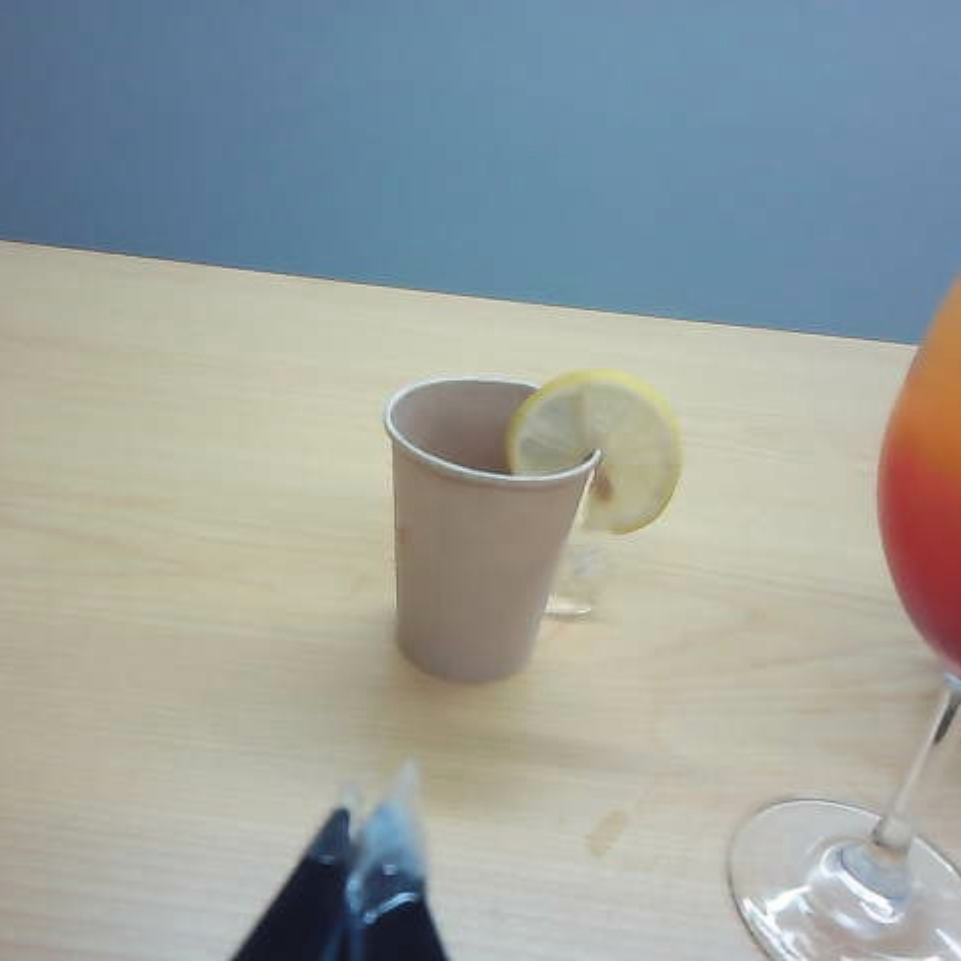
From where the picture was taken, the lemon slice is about 30 cm away.
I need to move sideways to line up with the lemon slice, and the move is 5 cm to the right.
